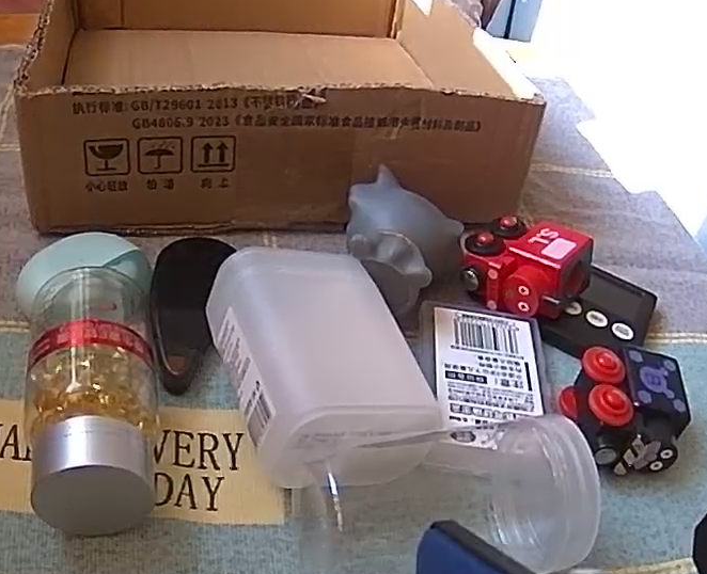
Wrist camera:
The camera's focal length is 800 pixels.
**Question:** Compare the depth of the surface at (625, 67) and the surface at (214, 292). Which is farther?
**Answer:** the surface at (625, 67)

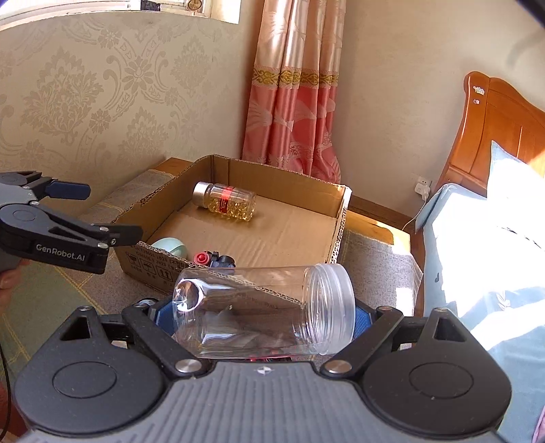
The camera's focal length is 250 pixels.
**Question:** Compare the depth of the surface at (441, 83) and the surface at (229, 228). Which is farther?
**Answer:** the surface at (441, 83)

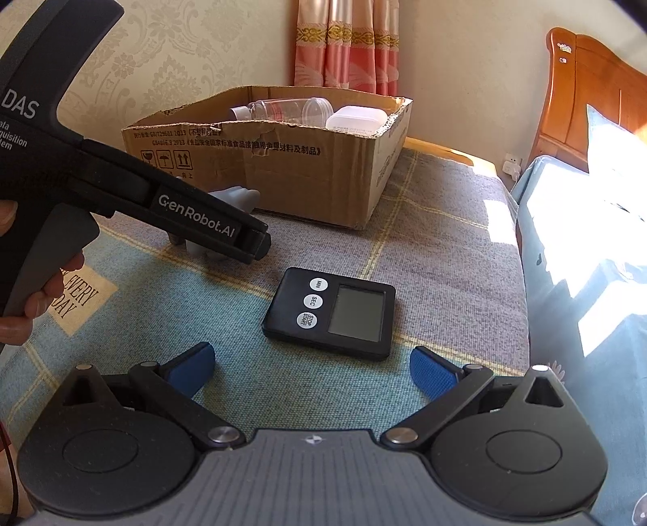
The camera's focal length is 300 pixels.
**Question:** Compare the depth of the surface at (288, 231) and the surface at (344, 288). Which is farther?
**Answer:** the surface at (288, 231)

